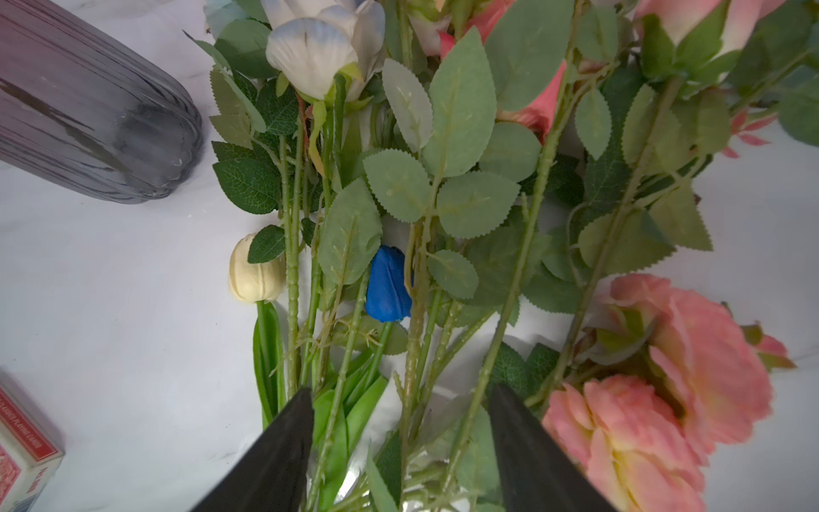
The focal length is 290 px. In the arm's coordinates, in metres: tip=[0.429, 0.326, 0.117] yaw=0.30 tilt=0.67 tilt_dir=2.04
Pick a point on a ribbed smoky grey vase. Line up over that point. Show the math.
Ribbed smoky grey vase: at (89, 111)
Where the gripper would land: (418, 366)
Offset right in the picture: about -0.184 m
Offset up in the picture: about 0.132 m
Picture right, in the arm's axes = (cos(yaw), sin(yaw)) = (cos(0.30), sin(0.30)) = (0.955, 0.296)
Picture up, in the arm's axes = (-sin(yaw), cos(yaw)) = (-0.296, 0.955)
Move = offset right * picture right + offset up * picture up = -0.184 * (0.955, 0.296) + 0.132 * (-0.296, 0.955) = (-0.215, 0.072) m
New position = tip + move = (0.429, 0.326) + (-0.215, 0.072) = (0.214, 0.398) m
Distance to move = sqrt((-0.215)^2 + 0.072^2) = 0.227 m
Lined up before moving (within 0.02 m)? 0.227 >= 0.02, so no
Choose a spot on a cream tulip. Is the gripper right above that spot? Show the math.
Cream tulip: at (254, 275)
Where the gripper would land: (418, 366)
Offset right in the picture: about -0.101 m
Offset up in the picture: about 0.048 m
Picture right, in the arm's axes = (cos(yaw), sin(yaw)) = (cos(0.30), sin(0.30)) = (0.955, 0.296)
Picture up, in the arm's axes = (-sin(yaw), cos(yaw)) = (-0.296, 0.955)
Move = offset right * picture right + offset up * picture up = -0.101 * (0.955, 0.296) + 0.048 * (-0.296, 0.955) = (-0.111, 0.016) m
New position = tip + move = (0.429, 0.326) + (-0.111, 0.016) = (0.318, 0.342) m
Distance to move = sqrt((-0.111)^2 + 0.016^2) = 0.112 m
Lined up (within 0.02 m)? 0.112 >= 0.02, so no
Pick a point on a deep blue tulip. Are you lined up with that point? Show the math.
Deep blue tulip: at (388, 283)
Where the gripper would land: (418, 366)
Offset right in the picture: about -0.016 m
Offset up in the picture: about 0.043 m
Picture right, in the arm's axes = (cos(yaw), sin(yaw)) = (cos(0.30), sin(0.30)) = (0.955, 0.296)
Picture up, in the arm's axes = (-sin(yaw), cos(yaw)) = (-0.296, 0.955)
Move = offset right * picture right + offset up * picture up = -0.016 * (0.955, 0.296) + 0.043 * (-0.296, 0.955) = (-0.028, 0.036) m
New position = tip + move = (0.429, 0.326) + (-0.028, 0.036) = (0.401, 0.362) m
Distance to move = sqrt((-0.028)^2 + 0.036^2) = 0.046 m
Lined up (within 0.02 m)? 0.046 >= 0.02, so no
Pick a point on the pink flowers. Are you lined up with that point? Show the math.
Pink flowers: at (692, 354)
Where the gripper would land: (418, 366)
Offset right in the picture: about 0.113 m
Offset up in the picture: about 0.014 m
Picture right, in the arm's axes = (cos(yaw), sin(yaw)) = (cos(0.30), sin(0.30)) = (0.955, 0.296)
Picture up, in the arm's axes = (-sin(yaw), cos(yaw)) = (-0.296, 0.955)
Move = offset right * picture right + offset up * picture up = 0.113 * (0.955, 0.296) + 0.014 * (-0.296, 0.955) = (0.104, 0.047) m
New position = tip + move = (0.429, 0.326) + (0.104, 0.047) = (0.533, 0.373) m
Distance to move = sqrt(0.104^2 + 0.047^2) = 0.114 m
Lined up (within 0.02 m)? 0.114 >= 0.02, so no
